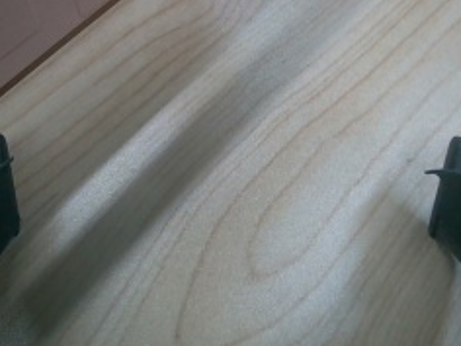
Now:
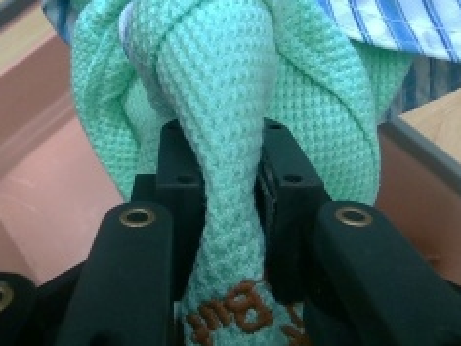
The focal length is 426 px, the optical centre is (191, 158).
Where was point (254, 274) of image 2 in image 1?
out of view
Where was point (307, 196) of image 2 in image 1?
moved
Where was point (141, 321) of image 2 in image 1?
on the gripper
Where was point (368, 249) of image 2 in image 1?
on the gripper
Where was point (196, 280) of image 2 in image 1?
out of view
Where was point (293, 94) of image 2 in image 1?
out of view
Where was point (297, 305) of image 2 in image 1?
out of view
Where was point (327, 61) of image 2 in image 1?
out of view
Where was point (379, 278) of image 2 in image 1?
on the gripper
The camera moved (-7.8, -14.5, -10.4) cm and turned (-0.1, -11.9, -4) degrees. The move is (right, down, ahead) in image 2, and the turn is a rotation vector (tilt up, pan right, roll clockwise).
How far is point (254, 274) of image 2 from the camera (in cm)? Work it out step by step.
Match in image 1: out of view, so can't triangulate
Depth ≈ 7.8 cm
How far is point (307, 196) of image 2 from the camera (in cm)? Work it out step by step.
Match in image 1: it moved, so can't triangulate
Depth ≈ 7.9 cm
